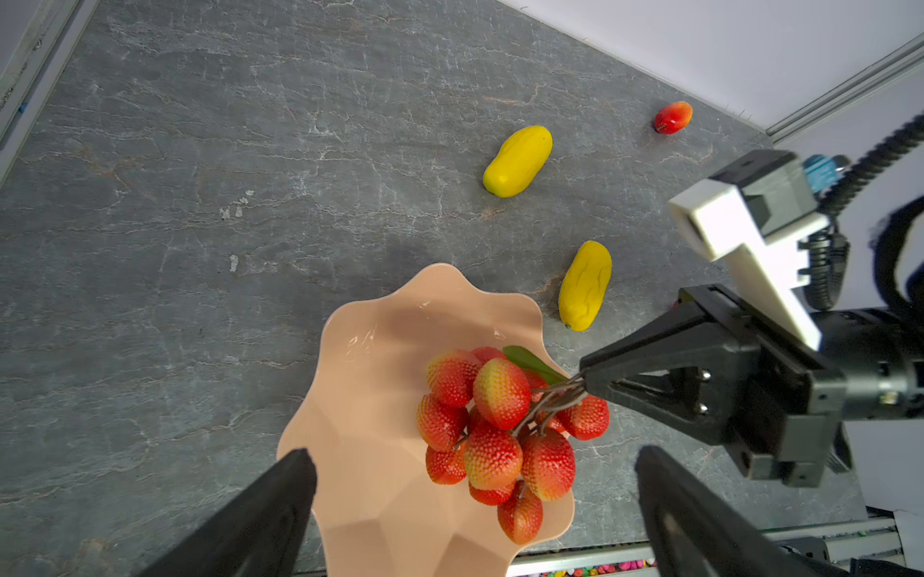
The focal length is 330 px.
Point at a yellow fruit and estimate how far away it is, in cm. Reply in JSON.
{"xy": [524, 153], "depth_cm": 39.0}
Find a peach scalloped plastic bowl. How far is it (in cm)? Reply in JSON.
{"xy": [402, 525], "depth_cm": 26.8}
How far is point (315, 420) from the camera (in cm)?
25.0
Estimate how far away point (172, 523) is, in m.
0.243
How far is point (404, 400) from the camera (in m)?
0.309
